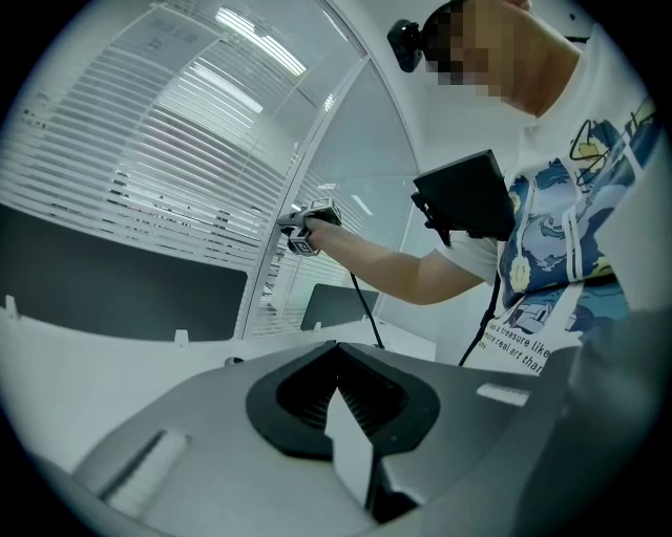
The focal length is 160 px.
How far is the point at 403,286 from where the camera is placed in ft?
1.015

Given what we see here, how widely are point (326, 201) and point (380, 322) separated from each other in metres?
1.156

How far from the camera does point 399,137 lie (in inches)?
40.00

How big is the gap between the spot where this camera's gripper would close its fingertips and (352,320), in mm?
985

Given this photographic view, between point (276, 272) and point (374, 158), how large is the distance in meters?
0.853

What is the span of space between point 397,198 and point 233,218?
1190 millimetres

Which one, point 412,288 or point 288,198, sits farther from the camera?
point 288,198

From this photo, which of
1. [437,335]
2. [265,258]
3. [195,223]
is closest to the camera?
[195,223]

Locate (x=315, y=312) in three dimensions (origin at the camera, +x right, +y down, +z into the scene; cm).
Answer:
(-9.3, 22.2, 72.7)

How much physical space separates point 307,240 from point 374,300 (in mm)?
1001

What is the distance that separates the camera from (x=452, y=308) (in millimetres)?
1125

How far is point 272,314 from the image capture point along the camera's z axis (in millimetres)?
573

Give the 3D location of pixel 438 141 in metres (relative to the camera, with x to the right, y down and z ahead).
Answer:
(1.168, -1.412, 1.335)

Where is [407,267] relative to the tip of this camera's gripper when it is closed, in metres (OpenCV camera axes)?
(0.139, -0.048, 0.195)

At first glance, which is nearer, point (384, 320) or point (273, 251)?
point (273, 251)

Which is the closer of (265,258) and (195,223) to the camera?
(195,223)

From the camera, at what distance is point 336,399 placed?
1.268 ft

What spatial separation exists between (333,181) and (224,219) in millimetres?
477

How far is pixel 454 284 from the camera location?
26.6cm

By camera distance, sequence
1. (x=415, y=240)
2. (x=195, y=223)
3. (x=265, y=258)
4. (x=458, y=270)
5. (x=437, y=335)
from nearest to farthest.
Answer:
(x=458, y=270)
(x=195, y=223)
(x=265, y=258)
(x=437, y=335)
(x=415, y=240)

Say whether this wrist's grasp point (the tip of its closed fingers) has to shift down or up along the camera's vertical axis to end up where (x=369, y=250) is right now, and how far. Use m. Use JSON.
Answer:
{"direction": "up", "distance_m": 0.086}

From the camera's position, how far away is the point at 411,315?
131.1 cm

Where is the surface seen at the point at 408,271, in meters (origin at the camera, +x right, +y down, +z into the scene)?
(0.149, 0.012, 0.304)

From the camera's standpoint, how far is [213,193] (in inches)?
13.66

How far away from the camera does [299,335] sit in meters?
0.666

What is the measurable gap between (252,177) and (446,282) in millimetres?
575

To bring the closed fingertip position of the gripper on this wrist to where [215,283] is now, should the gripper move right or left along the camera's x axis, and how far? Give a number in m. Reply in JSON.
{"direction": "left", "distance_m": 0.338}
